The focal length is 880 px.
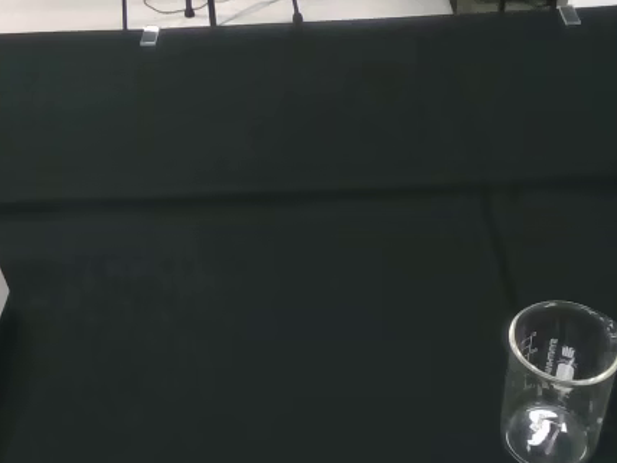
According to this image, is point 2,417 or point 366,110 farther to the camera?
point 366,110

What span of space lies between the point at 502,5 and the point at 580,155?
165.2 centimetres

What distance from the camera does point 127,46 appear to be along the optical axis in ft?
3.38

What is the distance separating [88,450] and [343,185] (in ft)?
1.10

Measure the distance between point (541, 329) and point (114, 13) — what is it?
2322mm

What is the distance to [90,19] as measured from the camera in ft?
8.64

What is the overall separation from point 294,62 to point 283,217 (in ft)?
0.88

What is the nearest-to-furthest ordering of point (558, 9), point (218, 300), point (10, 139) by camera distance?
point (218, 300) → point (10, 139) → point (558, 9)

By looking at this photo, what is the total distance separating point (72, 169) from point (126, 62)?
0.658ft

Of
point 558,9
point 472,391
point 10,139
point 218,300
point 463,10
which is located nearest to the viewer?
point 472,391

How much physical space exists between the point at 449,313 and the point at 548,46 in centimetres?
44.2

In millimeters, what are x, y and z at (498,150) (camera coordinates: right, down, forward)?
(183, -78, 844)

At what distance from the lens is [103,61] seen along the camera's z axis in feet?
3.30

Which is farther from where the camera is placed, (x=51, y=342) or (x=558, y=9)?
(x=558, y=9)

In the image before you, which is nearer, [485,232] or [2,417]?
[2,417]

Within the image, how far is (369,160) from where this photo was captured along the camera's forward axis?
841 millimetres

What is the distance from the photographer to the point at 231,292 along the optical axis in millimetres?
713

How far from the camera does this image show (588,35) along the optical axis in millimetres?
1003

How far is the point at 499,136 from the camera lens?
0.86m

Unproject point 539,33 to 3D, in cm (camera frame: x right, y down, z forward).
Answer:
(26.7, -22.9, 101.0)

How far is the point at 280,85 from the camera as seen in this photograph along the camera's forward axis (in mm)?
950

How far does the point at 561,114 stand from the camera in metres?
0.88

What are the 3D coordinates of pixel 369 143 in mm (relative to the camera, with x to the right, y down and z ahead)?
(60, -87, 861)
